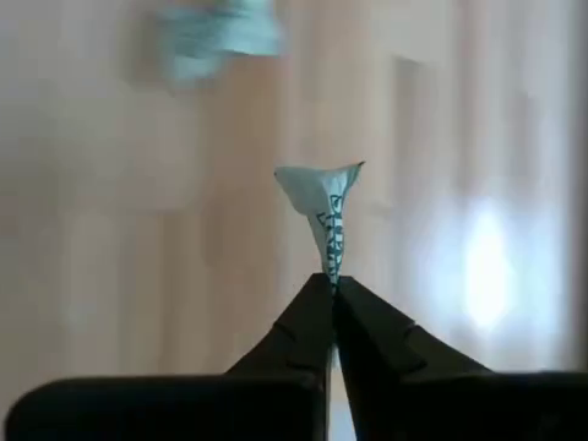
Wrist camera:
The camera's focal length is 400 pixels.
As far as I can tell, pixel (227,326) is 0.16 meters from the camera.
As far as I can tell, pixel (412,294) is 0.21 meters from the camera.
As far as I can tell, pixel (333,48) is 0.18 meters from the camera.
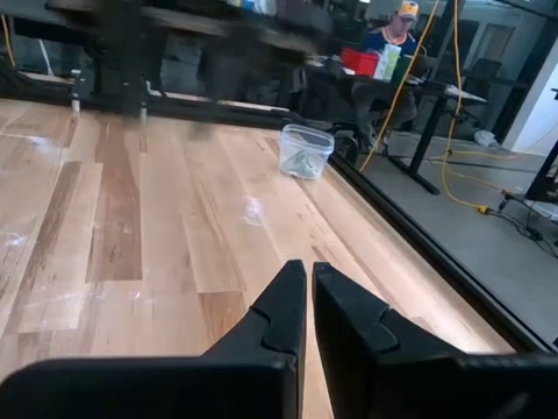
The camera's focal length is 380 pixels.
As far as I can tell, pixel (62,129) is 0.55 meters from the camera.
As far as I can tell, pixel (94,111) is 0.65 meters from the camera.
As far as I can tell, pixel (395,34) is 2.69 meters from the camera.
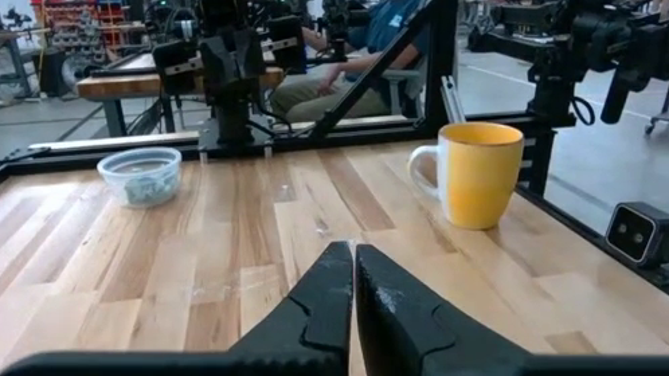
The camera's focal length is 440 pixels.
As far as I can tell, pixel (575,250) is 0.45 meters from the camera.
As far as I can tell, pixel (226,163) is 0.70 meters from the camera.
As far as I can tell, pixel (265,313) is 0.37 meters from the camera.
